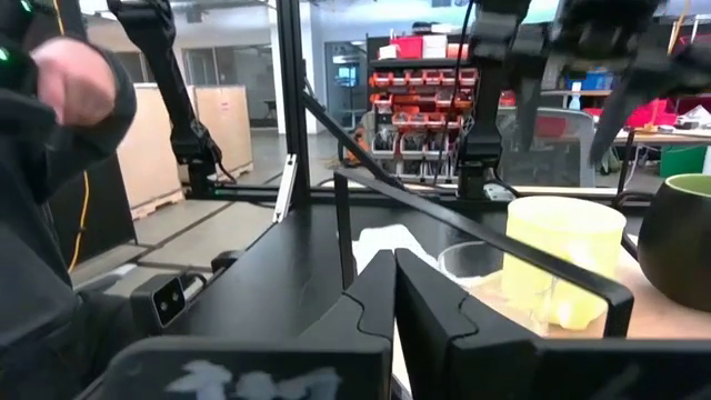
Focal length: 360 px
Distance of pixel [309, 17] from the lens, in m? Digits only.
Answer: 4.498
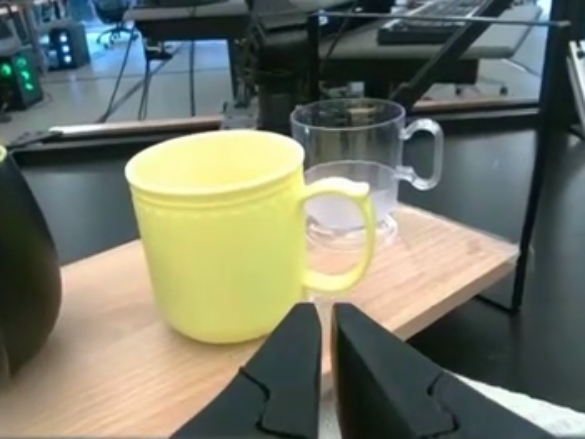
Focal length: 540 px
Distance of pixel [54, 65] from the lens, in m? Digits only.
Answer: 5.253
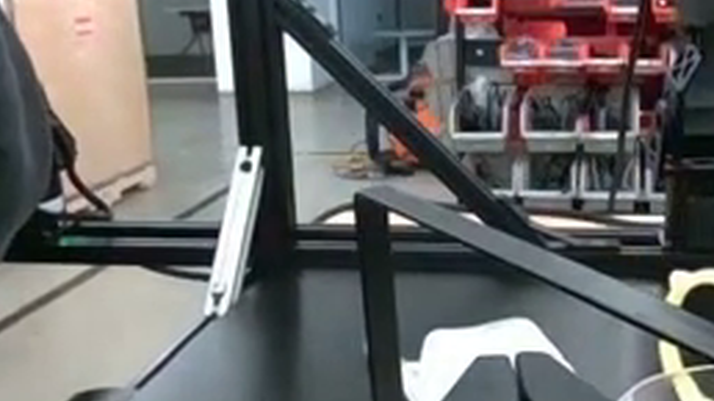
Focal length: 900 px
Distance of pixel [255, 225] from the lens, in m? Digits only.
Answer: 0.738
